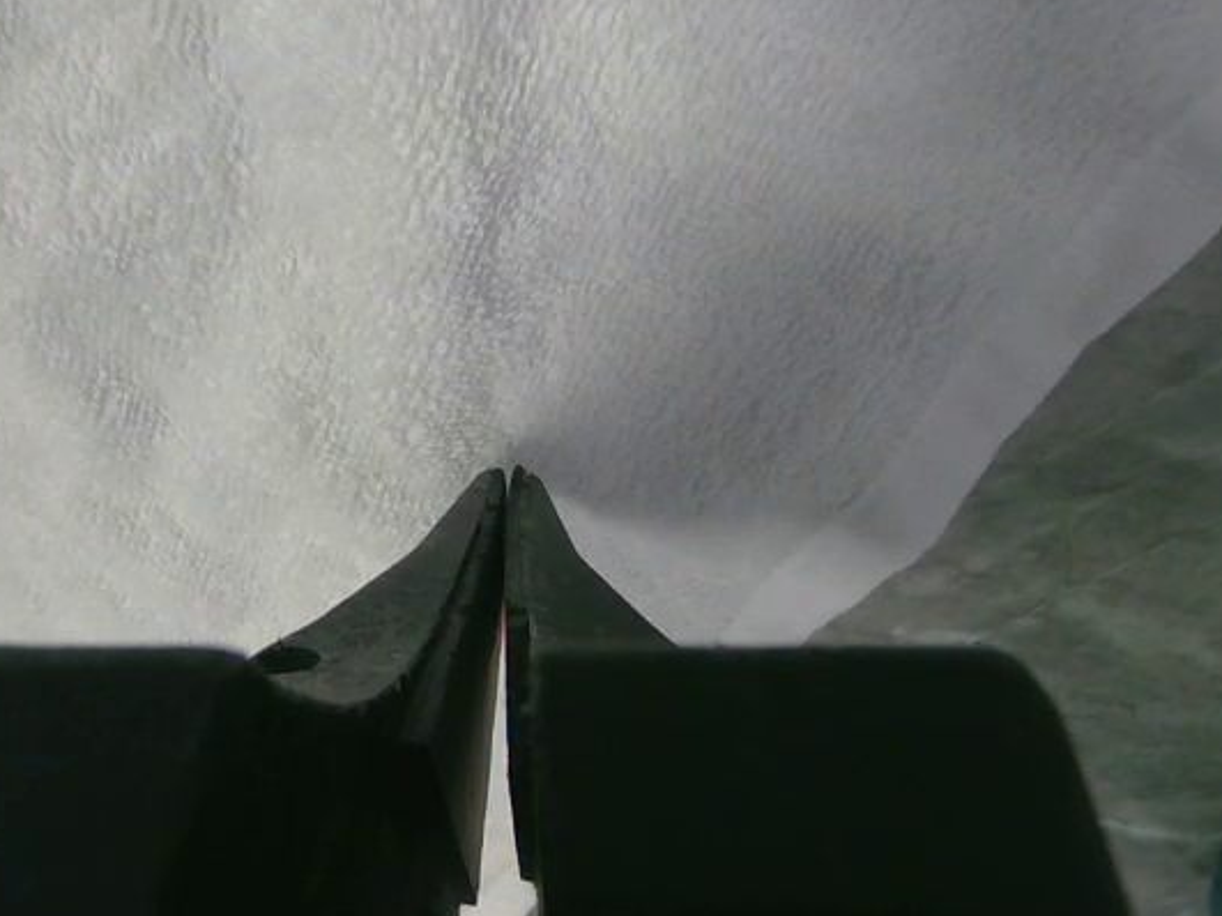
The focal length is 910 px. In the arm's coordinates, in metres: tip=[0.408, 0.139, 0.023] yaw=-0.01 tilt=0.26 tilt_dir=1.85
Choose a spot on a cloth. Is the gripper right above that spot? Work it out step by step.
Cloth: at (256, 189)
Where the gripper would land: (511, 460)
Error right in the picture: about -0.034 m
Error up in the picture: about 0.050 m
Picture right, in the arm's axes = (cos(yaw), sin(yaw)) = (cos(-0.01), sin(-0.01)) = (1.000, -0.010)
Picture up, in the arm's axes = (-sin(yaw), cos(yaw)) = (0.010, 1.000)
Move = error right * picture right + error up * picture up = -0.034 * (1.000, -0.010) + 0.050 * (0.010, 1.000) = (-0.034, 0.050) m
New position = tip + move = (0.408, 0.139) + (-0.034, 0.050) = (0.374, 0.189) m
Distance to move = sqrt((-0.034)^2 + 0.050^2) = 0.060 m
Lined up (within 0.02 m)? 0.060 >= 0.02, so no
